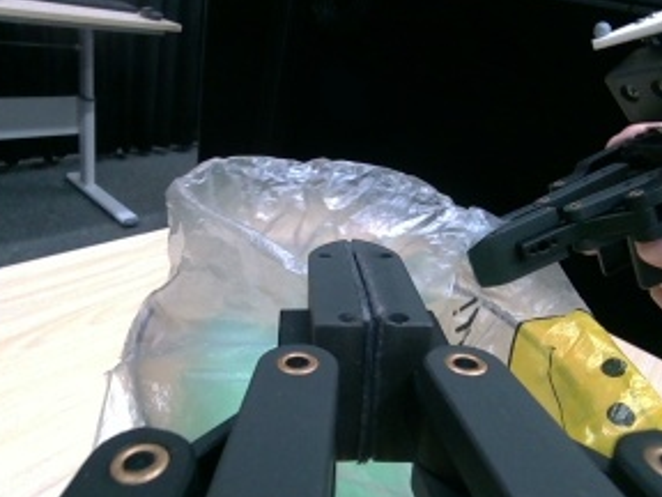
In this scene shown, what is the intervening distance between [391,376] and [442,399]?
1.5cm

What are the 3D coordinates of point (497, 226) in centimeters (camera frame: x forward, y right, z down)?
(22.7, 7.4, -1.0)

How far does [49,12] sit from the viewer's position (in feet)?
4.67

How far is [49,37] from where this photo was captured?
1.98 meters

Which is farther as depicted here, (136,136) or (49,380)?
(136,136)

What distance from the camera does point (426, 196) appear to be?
227mm

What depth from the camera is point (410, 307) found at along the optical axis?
8.9cm

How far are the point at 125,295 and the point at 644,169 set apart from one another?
1.305 feet

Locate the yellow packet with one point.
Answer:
[582,360]

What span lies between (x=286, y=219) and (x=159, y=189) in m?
2.23

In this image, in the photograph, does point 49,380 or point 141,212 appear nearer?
point 49,380

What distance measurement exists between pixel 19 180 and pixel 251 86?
47.72 inches

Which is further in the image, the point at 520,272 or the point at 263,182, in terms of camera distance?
the point at 520,272

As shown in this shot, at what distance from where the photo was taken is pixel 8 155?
214.6 centimetres

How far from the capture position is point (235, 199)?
196mm

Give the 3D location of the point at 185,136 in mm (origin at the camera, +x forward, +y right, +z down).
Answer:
(2792, -834, -636)

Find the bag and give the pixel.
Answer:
[279,215]

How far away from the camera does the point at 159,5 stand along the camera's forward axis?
2.35m

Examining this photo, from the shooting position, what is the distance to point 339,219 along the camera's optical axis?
207 millimetres
